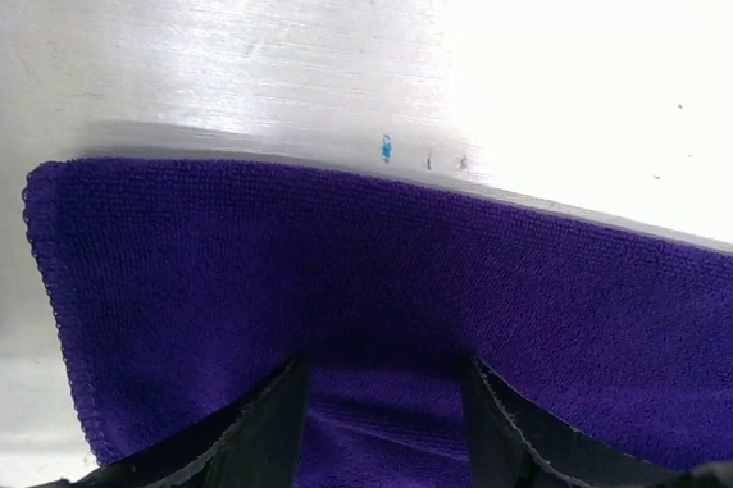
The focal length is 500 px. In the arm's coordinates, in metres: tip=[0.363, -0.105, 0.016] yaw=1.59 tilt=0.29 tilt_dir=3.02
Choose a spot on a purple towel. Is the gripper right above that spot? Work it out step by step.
Purple towel: pixel (195, 273)
Where the gripper would land: (385, 358)
Error right in the image ≈ -0.048 m
Error up in the image ≈ 0.032 m
Image right, in the arm's axes = (cos(yaw), sin(yaw)) = (cos(1.59), sin(1.59)) = (-0.019, 1.000)
Image up, in the arm's axes = (-sin(yaw), cos(yaw)) = (-1.000, -0.019)
Move = error right · image right + error up · image up = -0.048 · (-0.019, 1.000) + 0.032 · (-1.000, -0.019) = (-0.031, -0.049) m
Goal = tip + move = (0.363, -0.105) + (-0.031, -0.049) = (0.332, -0.154) m
Distance to move = √((-0.031)² + (-0.049)²) = 0.058 m
Lined up (within 0.02 m)? 0.058 ≥ 0.02, so no
